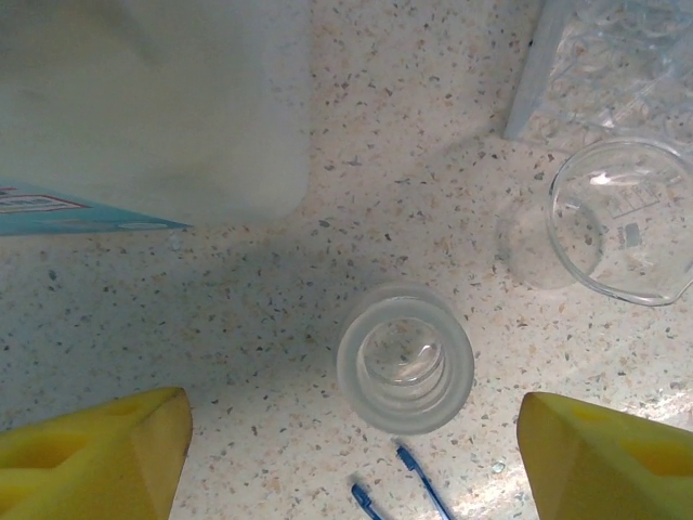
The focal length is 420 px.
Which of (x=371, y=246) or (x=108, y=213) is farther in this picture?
(x=371, y=246)

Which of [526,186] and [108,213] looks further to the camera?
[526,186]

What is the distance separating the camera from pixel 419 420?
104 millimetres

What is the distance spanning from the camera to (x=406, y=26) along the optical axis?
0.650ft

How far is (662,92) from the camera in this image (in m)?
0.182

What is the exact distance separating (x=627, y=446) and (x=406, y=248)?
12.6 centimetres

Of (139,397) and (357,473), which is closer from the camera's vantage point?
(139,397)

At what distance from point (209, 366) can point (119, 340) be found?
4.6cm

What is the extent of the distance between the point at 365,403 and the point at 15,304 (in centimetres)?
19.4

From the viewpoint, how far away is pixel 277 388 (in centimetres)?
18.6

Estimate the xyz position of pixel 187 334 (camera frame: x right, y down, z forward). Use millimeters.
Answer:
(-73, 34, 194)

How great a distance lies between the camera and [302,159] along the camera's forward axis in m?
0.195

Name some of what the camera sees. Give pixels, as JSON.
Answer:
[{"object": "small round glass dish", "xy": [405, 359]}]

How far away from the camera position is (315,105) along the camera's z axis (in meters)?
0.199

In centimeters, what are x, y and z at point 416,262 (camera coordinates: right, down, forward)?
(3.1, 0.1, 18.6)

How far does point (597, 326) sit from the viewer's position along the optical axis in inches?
6.88

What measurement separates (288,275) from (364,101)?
0.088m

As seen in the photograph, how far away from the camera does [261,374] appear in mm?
188
